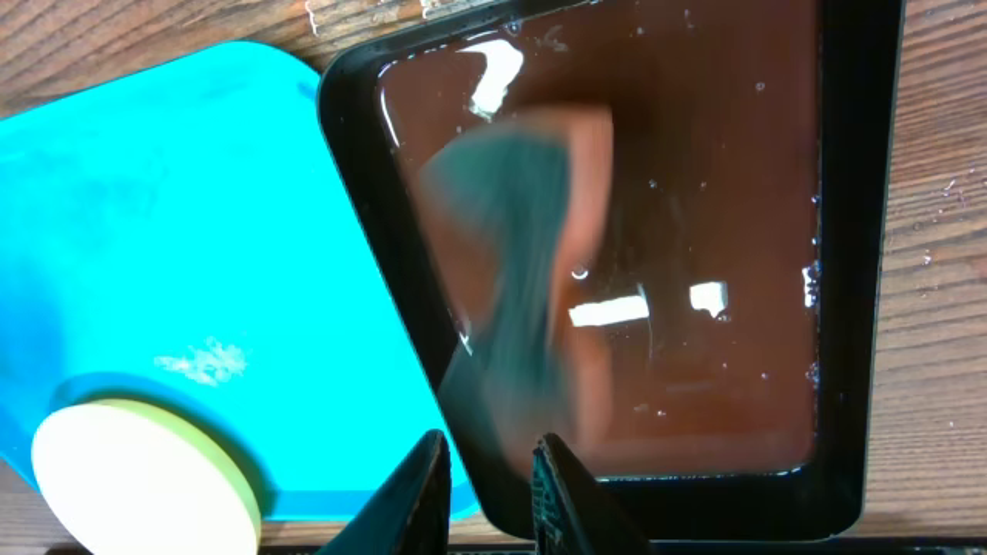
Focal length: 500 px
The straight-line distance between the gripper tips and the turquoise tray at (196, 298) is 27 cm.
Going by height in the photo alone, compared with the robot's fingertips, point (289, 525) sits lower.
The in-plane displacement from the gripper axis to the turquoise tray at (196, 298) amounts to 18 cm to the left and 6 cm down.
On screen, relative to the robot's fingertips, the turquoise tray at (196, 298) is higher.
